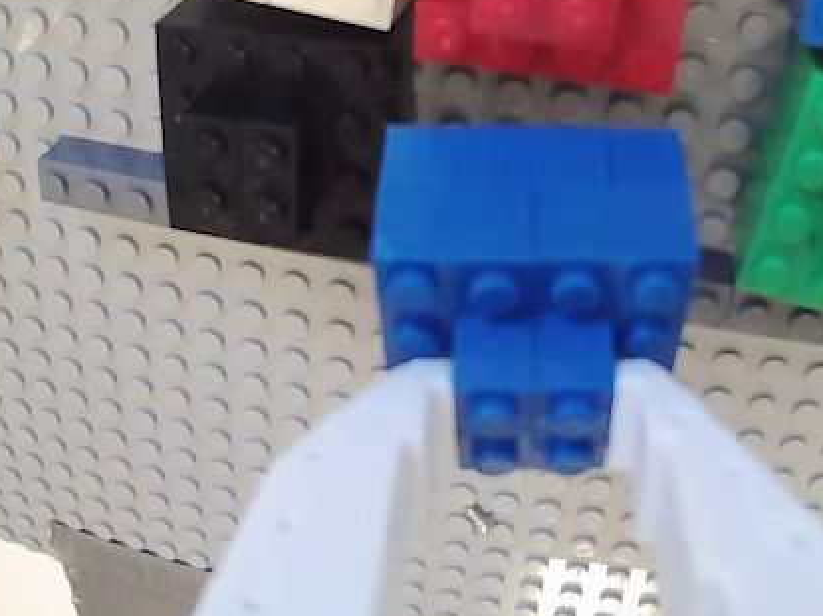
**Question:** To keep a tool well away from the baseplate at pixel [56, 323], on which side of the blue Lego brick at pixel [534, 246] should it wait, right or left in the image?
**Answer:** right

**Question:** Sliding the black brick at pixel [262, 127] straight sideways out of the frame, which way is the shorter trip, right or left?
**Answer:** left

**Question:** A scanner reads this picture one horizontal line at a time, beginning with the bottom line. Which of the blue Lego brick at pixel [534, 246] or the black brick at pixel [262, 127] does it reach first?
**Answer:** the blue Lego brick

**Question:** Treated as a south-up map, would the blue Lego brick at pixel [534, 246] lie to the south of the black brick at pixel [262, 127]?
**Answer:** no

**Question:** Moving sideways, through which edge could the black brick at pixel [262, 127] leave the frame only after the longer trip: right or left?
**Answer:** right

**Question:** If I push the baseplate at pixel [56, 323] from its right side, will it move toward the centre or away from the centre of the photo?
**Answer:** away from the centre

